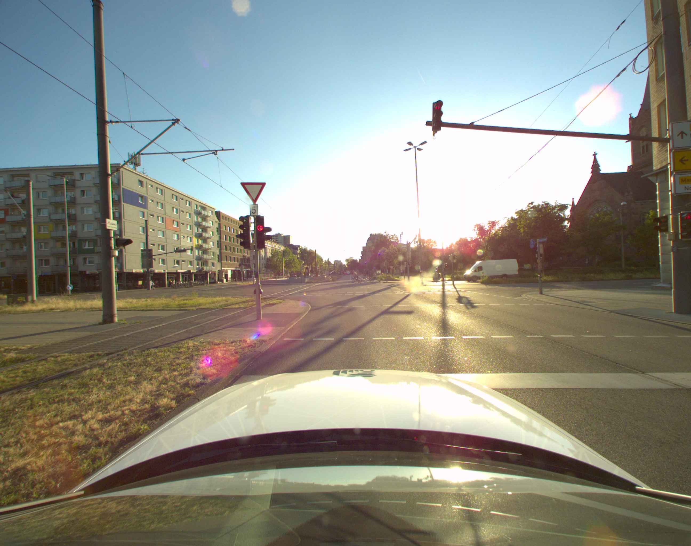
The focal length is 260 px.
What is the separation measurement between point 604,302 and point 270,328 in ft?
45.6

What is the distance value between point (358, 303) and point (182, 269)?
58935 mm

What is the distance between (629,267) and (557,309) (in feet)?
158

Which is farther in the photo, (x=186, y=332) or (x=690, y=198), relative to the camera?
(x=690, y=198)

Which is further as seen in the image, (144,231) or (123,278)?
(144,231)

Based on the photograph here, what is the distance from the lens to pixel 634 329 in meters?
6.55

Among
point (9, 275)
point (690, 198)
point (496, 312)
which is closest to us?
point (496, 312)

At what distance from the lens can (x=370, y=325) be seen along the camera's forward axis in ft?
24.3

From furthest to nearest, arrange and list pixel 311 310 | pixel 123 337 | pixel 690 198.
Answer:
1. pixel 690 198
2. pixel 311 310
3. pixel 123 337

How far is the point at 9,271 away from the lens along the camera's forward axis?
43.2 m

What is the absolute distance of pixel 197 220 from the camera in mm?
64176

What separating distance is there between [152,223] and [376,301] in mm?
54653

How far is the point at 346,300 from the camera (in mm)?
14299

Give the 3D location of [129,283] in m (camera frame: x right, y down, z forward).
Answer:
(-40.60, 2.18, 47.48)

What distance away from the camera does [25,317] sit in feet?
34.5

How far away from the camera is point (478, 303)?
40.0 feet

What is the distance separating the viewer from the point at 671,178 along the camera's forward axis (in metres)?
7.99

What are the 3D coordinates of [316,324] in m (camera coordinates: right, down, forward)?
(-1.03, 1.57, 7.77)

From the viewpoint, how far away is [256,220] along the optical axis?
8.55m

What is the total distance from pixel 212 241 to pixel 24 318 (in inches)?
2608

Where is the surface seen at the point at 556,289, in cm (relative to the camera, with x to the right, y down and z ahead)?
(1570, 133, 1969)

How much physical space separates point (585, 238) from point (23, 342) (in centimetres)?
5848

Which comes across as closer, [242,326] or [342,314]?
[242,326]
